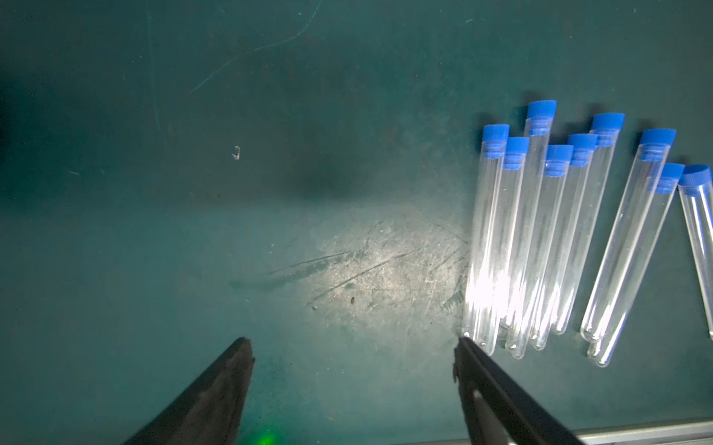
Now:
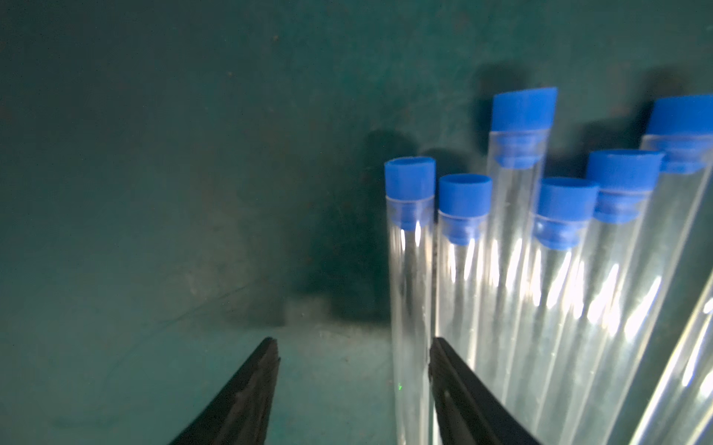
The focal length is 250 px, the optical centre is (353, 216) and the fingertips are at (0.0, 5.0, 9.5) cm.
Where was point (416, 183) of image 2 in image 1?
[497, 136]
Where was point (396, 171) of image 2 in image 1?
[491, 129]
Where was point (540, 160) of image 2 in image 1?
[548, 133]
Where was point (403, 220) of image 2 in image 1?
[487, 155]
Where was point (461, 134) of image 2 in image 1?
[513, 119]
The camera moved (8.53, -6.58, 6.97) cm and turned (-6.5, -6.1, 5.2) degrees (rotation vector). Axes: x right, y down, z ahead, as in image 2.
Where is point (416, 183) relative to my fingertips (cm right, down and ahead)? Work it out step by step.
In image 1: (497, 136)
Lens distortion: small
Corrected for the turn = (497, 136) rotated by (6.5, 6.1, -5.2) degrees = (533, 80)
Disparity in x = 533 - 416 = 117 px
Pixels from centre = 533 - 353 = 180 px
Depth = (focal length · move right - pixels from centre · move ahead) / disparity = (250 · 8.53 - 180 · 6.97) / 117 = (2132.5 - 1254.6) / 117 = 877.9 / 117 = 7.5 cm
Right of the camera = (x - centre x) · depth / focal length = (416 - 353) · 7.5 / 250 = 1.9 cm
Down from the camera = (y - centre y) · depth / focal length = (183 - 216) · 7.5 / 250 = -1.0 cm
From the fingertips = (right, down, depth) - fingertips = (1.9, -1.0, 7.5) - (0.0, 5.0, 9.5) = (1.9, -6.0, -2.0) cm
Between the fingers? no
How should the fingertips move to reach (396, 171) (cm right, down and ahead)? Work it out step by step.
In image 1: (491, 129)
Lens distortion: small
Corrected for the turn = (491, 129) rotated by (6.5, 6.1, -5.2) degrees = (526, 73)
Disparity in x = 526 - 396 = 130 px
Pixels from centre = 526 - 353 = 173 px
Depth = (focal length · move right - pixels from centre · move ahead) / disparity = (250 · 8.53 - 173 · 6.97) / 130 = (2132.5 - 1205.81) / 130 = 926.69 / 130 = 7.1 cm
Right of the camera = (x - centre x) · depth / focal length = (396 - 353) · 7.1 / 250 = 1.2 cm
Down from the camera = (y - centre y) · depth / focal length = (171 - 216) · 7.1 / 250 = -1.3 cm
From the fingertips = (right, down, depth) - fingertips = (1.2, -1.3, 7.1) - (0.0, 5.0, 9.5) = (1.2, -6.3, -2.4) cm
Between the fingers? no
